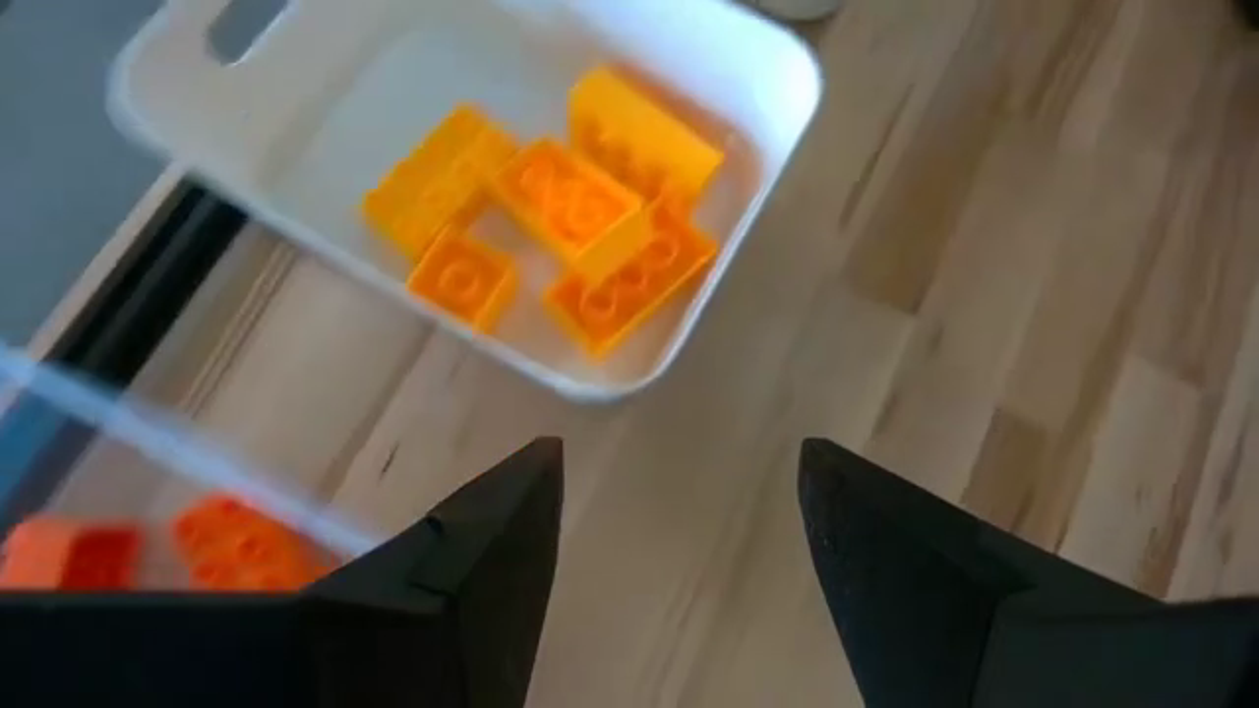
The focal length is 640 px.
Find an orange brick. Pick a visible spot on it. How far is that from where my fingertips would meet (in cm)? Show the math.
Where the fingertips would meet: at (693, 472), depth ~ 11.0 cm
Orange brick: at (600, 313), depth ~ 23.5 cm
Ahead = object depth - fingertip depth = 23.5 - 11.0 = 12.5 cm
Right of the fingertips ~ -2.2 cm
Down from the fingertips ~ -3.6 cm
Straight-line distance = sqrt(ahead**2 + right**2 + down**2) = sqrt(12.5**2 + (-2.2)**2 + (-3.6)**2) = 13.2 cm
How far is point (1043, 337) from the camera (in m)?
0.269
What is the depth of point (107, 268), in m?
0.246
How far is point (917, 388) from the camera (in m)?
0.262
